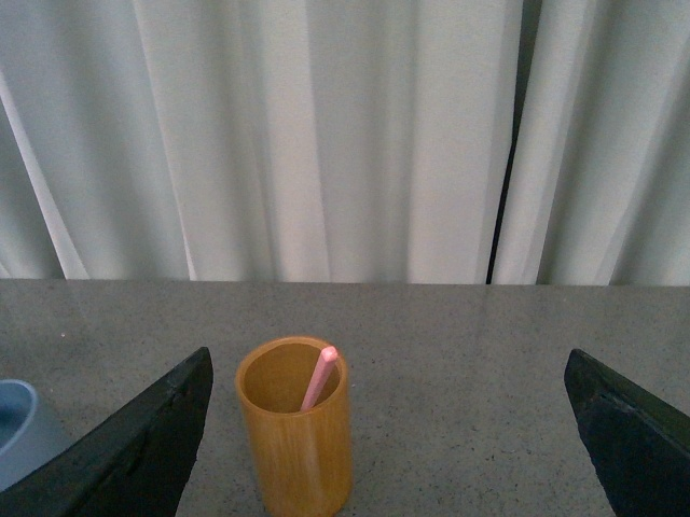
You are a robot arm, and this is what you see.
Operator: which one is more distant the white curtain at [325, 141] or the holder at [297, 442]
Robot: The white curtain
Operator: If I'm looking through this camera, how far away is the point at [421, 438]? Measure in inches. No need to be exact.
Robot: 16 inches
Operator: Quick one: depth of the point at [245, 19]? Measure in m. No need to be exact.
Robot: 0.48 meters
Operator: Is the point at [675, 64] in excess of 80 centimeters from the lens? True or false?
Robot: False
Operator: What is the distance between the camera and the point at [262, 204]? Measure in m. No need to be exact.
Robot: 0.62 meters
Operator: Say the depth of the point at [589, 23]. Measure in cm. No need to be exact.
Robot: 46 centimeters
